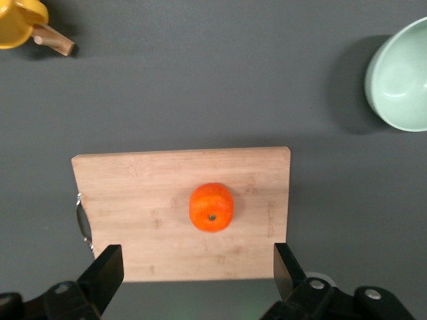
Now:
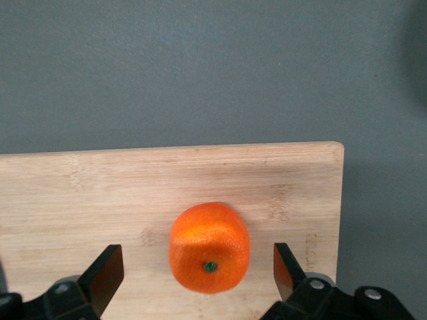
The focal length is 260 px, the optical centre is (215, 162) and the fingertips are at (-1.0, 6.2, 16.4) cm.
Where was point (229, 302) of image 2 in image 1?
[222, 240]
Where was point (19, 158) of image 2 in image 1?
[98, 157]
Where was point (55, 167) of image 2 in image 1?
[120, 162]
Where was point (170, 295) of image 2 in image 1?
[187, 237]
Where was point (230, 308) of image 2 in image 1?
[223, 244]
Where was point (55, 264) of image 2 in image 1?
[119, 219]
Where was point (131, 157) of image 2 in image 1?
[165, 157]
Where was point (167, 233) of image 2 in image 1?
[186, 201]
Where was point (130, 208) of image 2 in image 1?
[164, 186]
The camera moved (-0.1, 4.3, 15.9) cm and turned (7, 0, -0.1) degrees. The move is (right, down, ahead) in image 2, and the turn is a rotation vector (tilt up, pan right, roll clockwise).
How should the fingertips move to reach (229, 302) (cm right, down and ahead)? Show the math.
Match in image 1: (222, 240)
Lens distortion: small, but there's too little parallax to triangulate reliably
Depth ≈ 26.0 cm
Right of the camera = (x − centre x) × depth ÷ focal length = (229 − 215) × 26.0 ÷ 260 = 1.4 cm
Down from the camera = (y − centre y) × depth ÷ focal length = (302 − 162) × 26.0 ÷ 260 = 14.0 cm
Offset = (right, down, depth) − fingertips = (1.4, 14.0, 26.0) − (-1.0, 6.2, 16.4) = (2.4, 7.8, 9.6) cm
Would the fingertips close on that exact spot? no
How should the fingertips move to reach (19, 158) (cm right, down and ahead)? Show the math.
Match in image 1: (98, 157)
Lens distortion: small
Corrected for the turn = (98, 157) rotated by (-7, 0, 0.1) degrees = (97, 189)
Shift in x = 97 − 19 = 78 px
Pixels from centre = 97 − 215 = -118 px
Depth = (focal length × move right − pixels from centre × move ahead) ÷ shift = (260 × (-0.1) − (-118) × 15.9) ÷ 78 = (-26 − (-1876.2)) ÷ 78 = 1850.2 ÷ 78 = 23.7 cm
Right of the camera ≈ -18.2 cm
Down from the camera ≈ -0.4 cm
Offset = (right, down, depth) − fingertips = (-18.2, -0.4, 23.7) − (-1.0, 6.2, 16.4) = (-17.2, -6.6, 7.3) cm
Would the fingertips close on that exact spot? no
